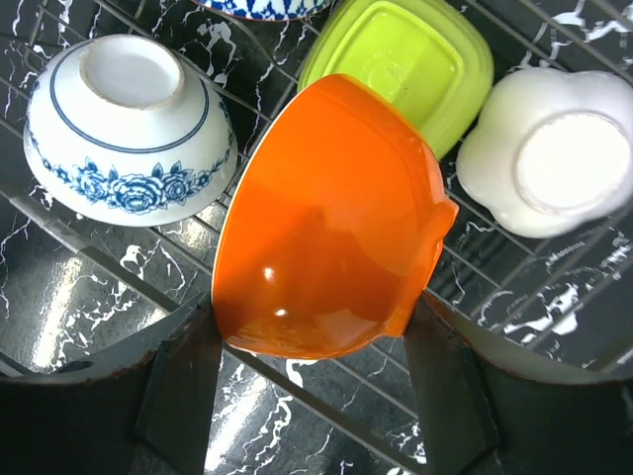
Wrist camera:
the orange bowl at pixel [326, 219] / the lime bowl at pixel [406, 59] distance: 120 mm
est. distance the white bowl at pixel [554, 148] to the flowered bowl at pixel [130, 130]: 208 mm
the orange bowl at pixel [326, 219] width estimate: 64 mm
